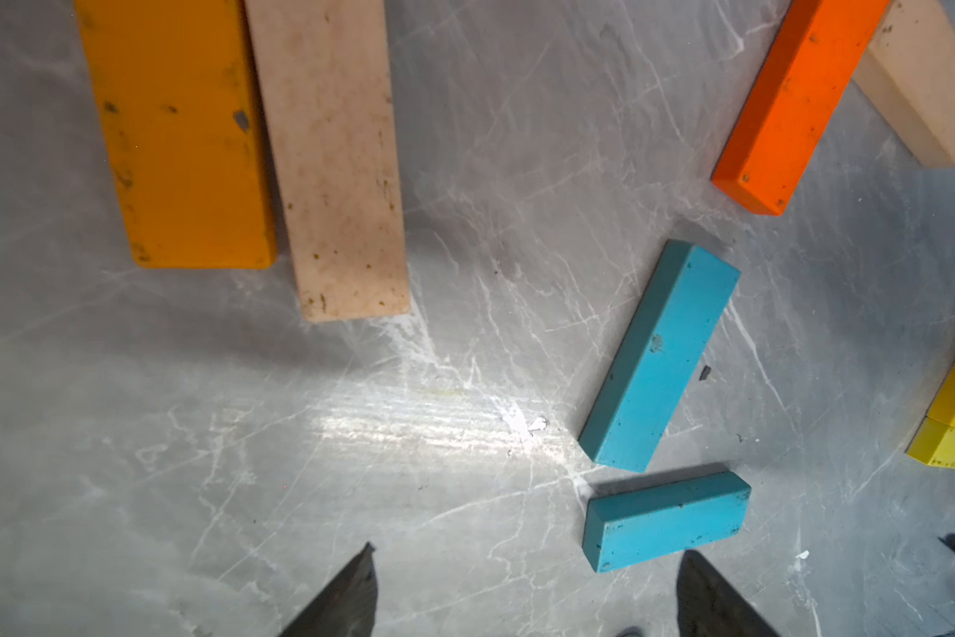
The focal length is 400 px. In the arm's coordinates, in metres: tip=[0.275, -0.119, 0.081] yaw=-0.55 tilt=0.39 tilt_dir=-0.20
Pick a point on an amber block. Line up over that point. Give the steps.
Amber block: at (177, 128)
Where the gripper would land: (468, 429)
Gap right in the picture ≈ -0.064 m
Gap up in the picture ≈ 0.093 m
Picture right, in the arm's axes = (cos(yaw), sin(yaw)) = (cos(-0.55), sin(-0.55)) = (0.853, -0.523)
Picture up, in the arm's axes = (-sin(yaw), cos(yaw)) = (0.523, 0.853)
Move = gap right × picture right + gap up × picture up = -0.064 × (0.853, -0.523) + 0.093 × (0.523, 0.853) = (-0.006, 0.113) m
Goal = tip + move = (0.275, -0.119) + (-0.006, 0.113) = (0.269, -0.006) m
Distance to move = √((-0.006)² + 0.113²) = 0.113 m
Already lined up (within 0.02 m)? 0.113 ≥ 0.02, so no
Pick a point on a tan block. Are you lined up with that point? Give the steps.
Tan block: at (337, 160)
Where the gripper would land: (468, 429)
Gap right in the picture ≈ -0.032 m
Gap up in the picture ≈ 0.088 m
Picture right, in the arm's axes = (cos(yaw), sin(yaw)) = (cos(-0.55), sin(-0.55)) = (0.853, -0.523)
Picture up, in the arm's axes = (-sin(yaw), cos(yaw)) = (0.523, 0.853)
Move = gap right × picture right + gap up × picture up = -0.032 × (0.853, -0.523) + 0.088 × (0.523, 0.853) = (0.019, 0.092) m
Goal = tip + move = (0.275, -0.119) + (0.019, 0.092) = (0.294, -0.027) m
Distance to move = √(0.019² + 0.092²) = 0.094 m
Lined up (within 0.02 m)? 0.094 ≥ 0.02, so no
